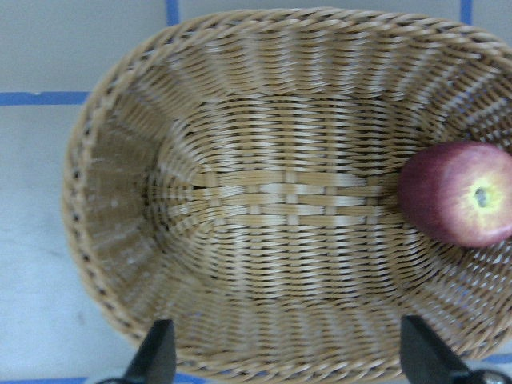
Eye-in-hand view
(1) Sideways distance, fingertips to the red apple at [456, 183]? Round it.
Solution: right by 12 centimeters
(2) up/down in my cam frame to face the red apple at [456, 183]
Solution: up
(3) Please estimate how far the red apple at [456, 183] lies ahead of the gripper tips along its pointing axis. Round it.
Solution: 9 centimeters
